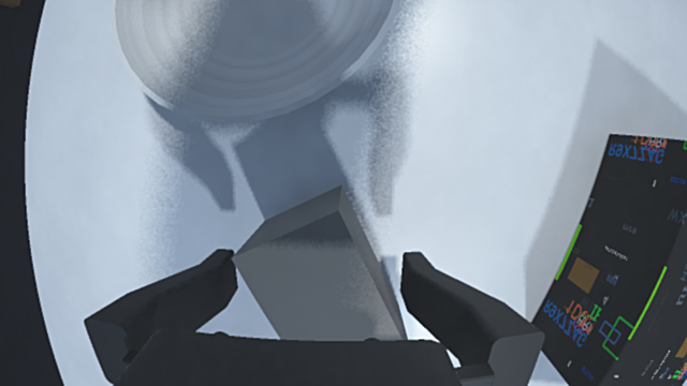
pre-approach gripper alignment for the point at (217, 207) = 5.9 cm to the left / 1.9 cm up
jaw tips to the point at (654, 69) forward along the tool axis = 3.7 cm
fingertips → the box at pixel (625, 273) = 15.6 cm
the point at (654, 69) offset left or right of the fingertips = 23.2 cm to the right
